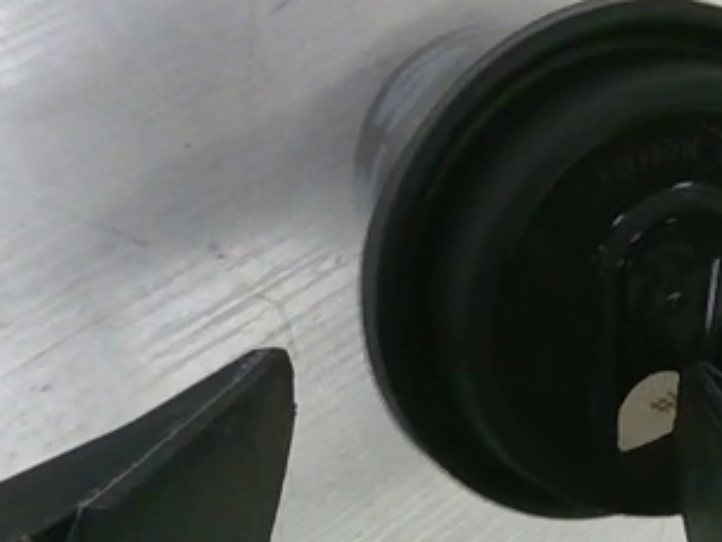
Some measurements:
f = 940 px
camera-to-spot at (649,350) distance (cm):
15
estimated depth of the spot at (314,538) (cm):
26
measured depth of the spot at (461,533) (cm):
27
the spot at (412,376) camera range (cm):
15
larger camera distance the spot at (352,162) or the spot at (366,253):
spot at (352,162)
